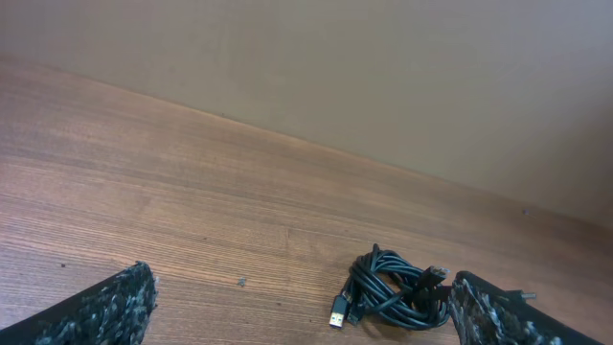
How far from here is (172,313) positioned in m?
0.25

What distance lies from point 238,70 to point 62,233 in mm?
385

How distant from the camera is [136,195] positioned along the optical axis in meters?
0.35

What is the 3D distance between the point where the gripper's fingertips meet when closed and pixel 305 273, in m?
0.25

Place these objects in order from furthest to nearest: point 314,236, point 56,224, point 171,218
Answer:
point 314,236 → point 171,218 → point 56,224

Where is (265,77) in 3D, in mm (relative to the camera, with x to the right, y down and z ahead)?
(-76, -177, 572)

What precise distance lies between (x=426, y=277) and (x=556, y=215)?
0.71m

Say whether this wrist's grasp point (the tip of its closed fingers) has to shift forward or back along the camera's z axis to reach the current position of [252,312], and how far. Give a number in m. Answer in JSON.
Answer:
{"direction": "forward", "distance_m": 0.179}

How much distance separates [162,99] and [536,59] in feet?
2.34

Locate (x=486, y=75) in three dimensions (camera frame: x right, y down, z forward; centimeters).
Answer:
(34.8, -19.1, 59.9)

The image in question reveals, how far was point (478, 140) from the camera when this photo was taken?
2.210 feet

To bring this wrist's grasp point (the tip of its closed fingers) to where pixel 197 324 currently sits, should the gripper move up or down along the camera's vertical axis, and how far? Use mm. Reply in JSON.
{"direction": "down", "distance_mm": 88}

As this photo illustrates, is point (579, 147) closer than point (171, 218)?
No

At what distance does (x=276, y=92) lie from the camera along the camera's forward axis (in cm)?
58.8

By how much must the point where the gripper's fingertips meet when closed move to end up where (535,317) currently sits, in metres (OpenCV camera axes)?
(0.049, -0.003, -0.030)

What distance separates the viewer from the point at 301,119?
619 mm

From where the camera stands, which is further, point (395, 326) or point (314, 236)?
point (314, 236)

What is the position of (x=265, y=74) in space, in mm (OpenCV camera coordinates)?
(-76, -182, 569)

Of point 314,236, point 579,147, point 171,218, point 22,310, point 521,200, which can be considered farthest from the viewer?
point 521,200

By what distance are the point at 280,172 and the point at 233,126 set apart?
0.15 m

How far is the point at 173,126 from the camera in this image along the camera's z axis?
1.644 ft

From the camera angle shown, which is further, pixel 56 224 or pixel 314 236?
pixel 314 236

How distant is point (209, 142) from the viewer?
0.50 m

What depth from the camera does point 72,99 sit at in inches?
18.25

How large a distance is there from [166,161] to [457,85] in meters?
0.54

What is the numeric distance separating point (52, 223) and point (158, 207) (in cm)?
9.3

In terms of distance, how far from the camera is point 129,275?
3.25 inches
